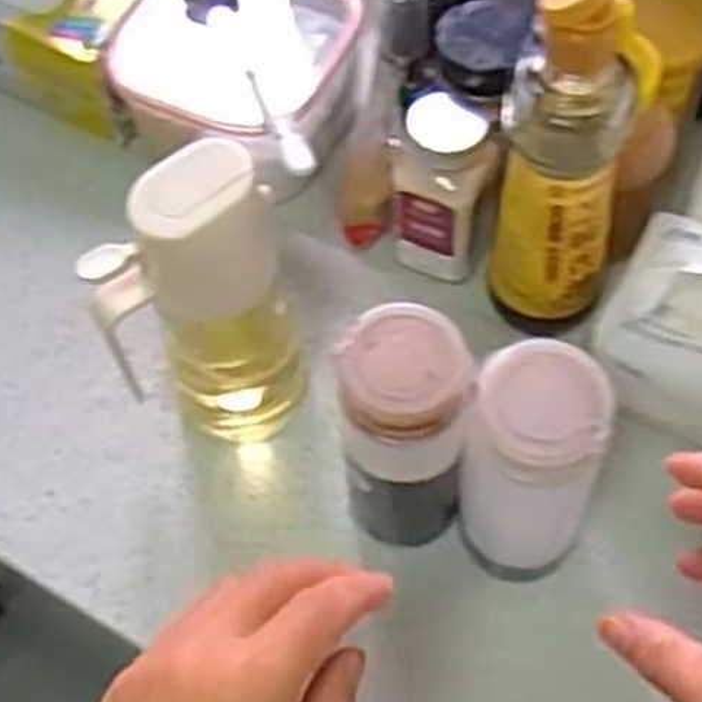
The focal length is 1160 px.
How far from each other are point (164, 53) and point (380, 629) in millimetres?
351

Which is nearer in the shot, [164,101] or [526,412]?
[526,412]

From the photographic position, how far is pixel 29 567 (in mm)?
633

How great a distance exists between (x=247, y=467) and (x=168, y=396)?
66mm

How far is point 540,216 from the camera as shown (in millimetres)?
586

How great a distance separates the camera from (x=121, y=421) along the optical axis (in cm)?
67.3

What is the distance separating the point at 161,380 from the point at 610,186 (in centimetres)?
27.9

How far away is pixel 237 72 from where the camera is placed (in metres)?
0.670

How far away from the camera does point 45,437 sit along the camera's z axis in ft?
2.202

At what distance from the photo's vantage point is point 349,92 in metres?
0.724

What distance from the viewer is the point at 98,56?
0.690 metres

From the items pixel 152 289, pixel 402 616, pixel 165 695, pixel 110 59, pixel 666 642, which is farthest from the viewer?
pixel 110 59

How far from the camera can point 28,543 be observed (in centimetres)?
64.3

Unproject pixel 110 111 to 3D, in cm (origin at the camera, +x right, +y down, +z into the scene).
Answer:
(-15.6, -15.5, 73.7)

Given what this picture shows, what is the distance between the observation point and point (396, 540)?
629 millimetres

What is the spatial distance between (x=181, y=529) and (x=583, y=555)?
0.713 ft

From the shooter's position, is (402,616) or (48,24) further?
(48,24)

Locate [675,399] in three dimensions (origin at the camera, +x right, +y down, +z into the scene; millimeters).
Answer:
(167, 24, 606)

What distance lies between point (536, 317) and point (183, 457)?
0.706ft

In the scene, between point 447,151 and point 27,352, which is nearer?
point 447,151

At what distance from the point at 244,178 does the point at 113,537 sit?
0.237m

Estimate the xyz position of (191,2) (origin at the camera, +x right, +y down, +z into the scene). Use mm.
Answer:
(-96, -211, 688)

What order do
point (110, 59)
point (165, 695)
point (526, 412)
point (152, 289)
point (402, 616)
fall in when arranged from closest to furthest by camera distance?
point (165, 695) → point (526, 412) → point (152, 289) → point (402, 616) → point (110, 59)
